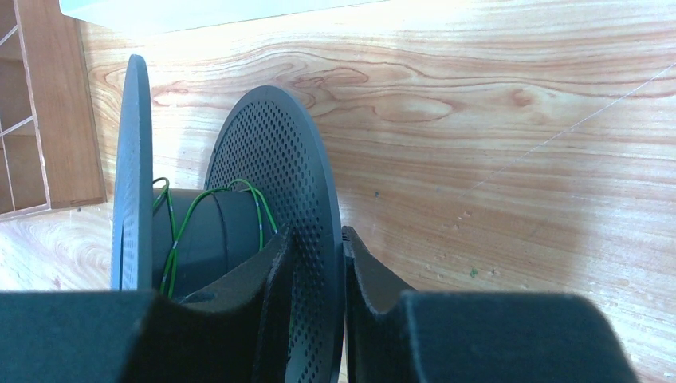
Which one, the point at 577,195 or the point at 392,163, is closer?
the point at 577,195

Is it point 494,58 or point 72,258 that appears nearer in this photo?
point 494,58

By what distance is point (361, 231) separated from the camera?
20.9cm

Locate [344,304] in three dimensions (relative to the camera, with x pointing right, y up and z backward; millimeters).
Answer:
(4, -42, -125)

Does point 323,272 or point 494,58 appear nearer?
point 323,272

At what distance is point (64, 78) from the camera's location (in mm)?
338

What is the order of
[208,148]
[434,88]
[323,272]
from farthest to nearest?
[208,148]
[434,88]
[323,272]

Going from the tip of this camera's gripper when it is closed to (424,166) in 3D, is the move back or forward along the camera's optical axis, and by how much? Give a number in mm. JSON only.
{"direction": "forward", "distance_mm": 37}

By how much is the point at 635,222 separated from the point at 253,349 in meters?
0.16

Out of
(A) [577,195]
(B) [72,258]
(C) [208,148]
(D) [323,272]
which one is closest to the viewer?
(D) [323,272]

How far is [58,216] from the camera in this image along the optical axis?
16.68 inches

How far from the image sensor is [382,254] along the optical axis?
204mm

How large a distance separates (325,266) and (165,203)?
0.09 m

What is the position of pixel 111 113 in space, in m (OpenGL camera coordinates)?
(-0.222, 0.075, -0.338)

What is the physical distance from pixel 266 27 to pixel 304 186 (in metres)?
0.14

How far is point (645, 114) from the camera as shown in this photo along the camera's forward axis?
13.8cm

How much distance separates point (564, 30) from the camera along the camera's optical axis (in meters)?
0.15

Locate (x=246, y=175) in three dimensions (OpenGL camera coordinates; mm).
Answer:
(-49, 8, -190)

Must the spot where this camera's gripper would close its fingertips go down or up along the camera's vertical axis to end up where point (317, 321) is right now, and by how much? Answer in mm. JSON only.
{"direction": "down", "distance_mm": 32}

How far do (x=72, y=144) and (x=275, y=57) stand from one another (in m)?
0.25

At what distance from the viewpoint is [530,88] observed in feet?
0.52

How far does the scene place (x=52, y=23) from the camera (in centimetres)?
33.4

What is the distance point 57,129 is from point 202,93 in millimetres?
174

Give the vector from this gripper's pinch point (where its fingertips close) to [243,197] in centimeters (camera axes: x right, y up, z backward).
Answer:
(-4.1, 1.5, -2.6)

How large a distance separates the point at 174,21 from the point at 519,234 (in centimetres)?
27.2

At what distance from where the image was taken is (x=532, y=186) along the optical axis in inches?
6.33

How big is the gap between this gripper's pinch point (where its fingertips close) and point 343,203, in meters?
0.07
